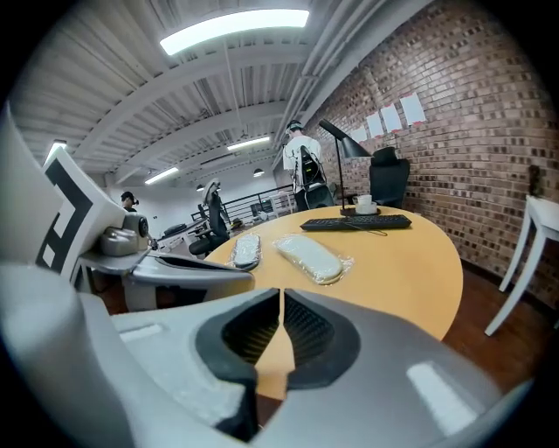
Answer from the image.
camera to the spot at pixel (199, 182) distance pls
476.7 centimetres
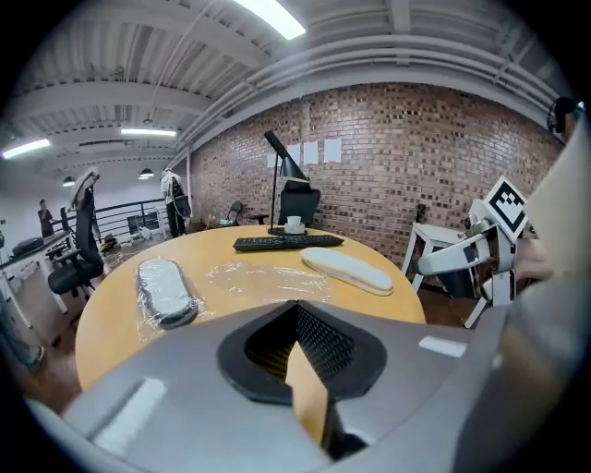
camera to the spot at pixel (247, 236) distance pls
68.5 centimetres
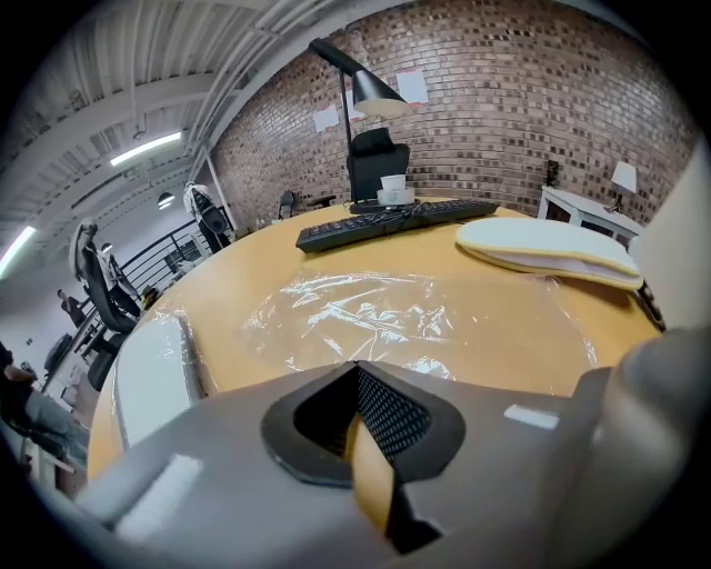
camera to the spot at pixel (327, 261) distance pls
26.0 centimetres
